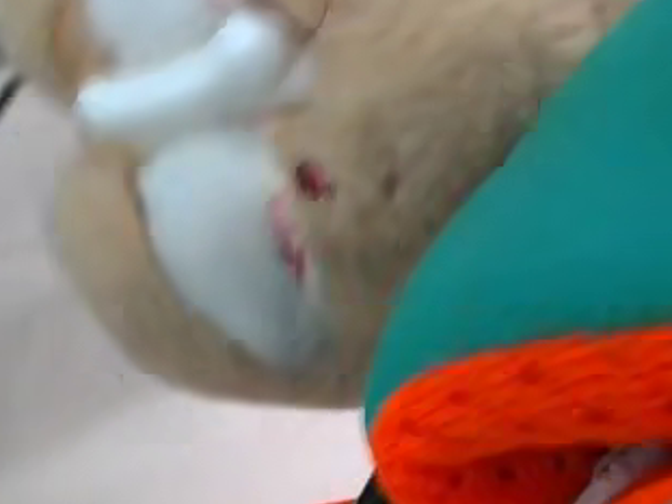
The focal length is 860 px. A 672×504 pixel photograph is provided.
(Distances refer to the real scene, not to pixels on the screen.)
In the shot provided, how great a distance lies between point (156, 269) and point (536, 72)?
4.6cm

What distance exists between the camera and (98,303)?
0.332 ft

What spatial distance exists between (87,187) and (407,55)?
4.0cm

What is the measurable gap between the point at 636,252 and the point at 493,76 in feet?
0.101

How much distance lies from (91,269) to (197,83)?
0.024 meters

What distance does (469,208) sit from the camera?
2.41 inches

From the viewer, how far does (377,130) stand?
0.268 ft

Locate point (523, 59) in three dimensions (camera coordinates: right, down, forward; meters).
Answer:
(0.017, -0.017, 0.075)

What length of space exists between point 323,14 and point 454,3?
14 millimetres

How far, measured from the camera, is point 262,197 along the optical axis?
0.293ft

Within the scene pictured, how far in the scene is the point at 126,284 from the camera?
0.097 meters

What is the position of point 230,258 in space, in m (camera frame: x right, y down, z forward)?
(-0.011, 0.001, 0.092)

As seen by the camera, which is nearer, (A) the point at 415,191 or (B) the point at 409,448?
(B) the point at 409,448

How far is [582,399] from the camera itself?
0.171 ft

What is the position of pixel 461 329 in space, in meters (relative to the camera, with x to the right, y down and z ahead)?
(0.008, 0.005, 0.056)

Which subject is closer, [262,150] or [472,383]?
[472,383]

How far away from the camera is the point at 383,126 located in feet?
0.266

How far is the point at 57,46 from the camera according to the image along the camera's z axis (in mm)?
106

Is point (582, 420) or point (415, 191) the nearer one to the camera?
point (582, 420)

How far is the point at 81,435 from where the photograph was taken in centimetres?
34.4

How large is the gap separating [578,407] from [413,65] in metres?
0.039
